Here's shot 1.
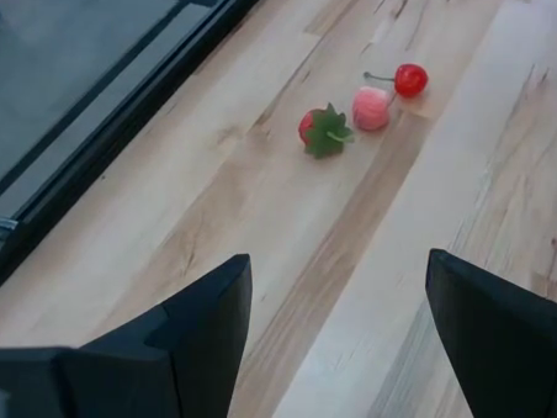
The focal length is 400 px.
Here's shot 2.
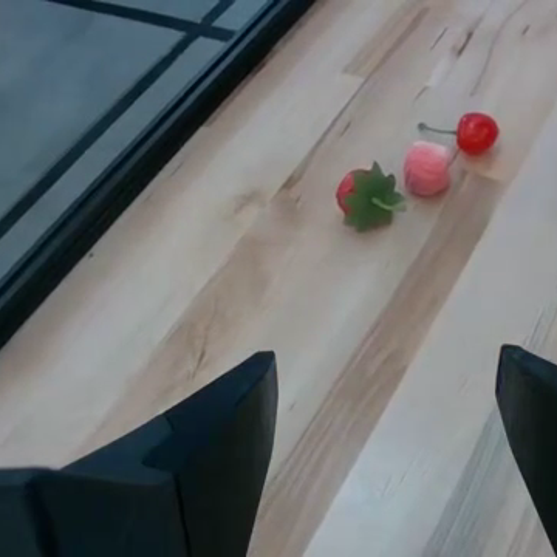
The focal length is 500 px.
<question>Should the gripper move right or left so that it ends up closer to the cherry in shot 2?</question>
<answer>Right.</answer>
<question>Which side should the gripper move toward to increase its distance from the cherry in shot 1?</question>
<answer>Left.</answer>
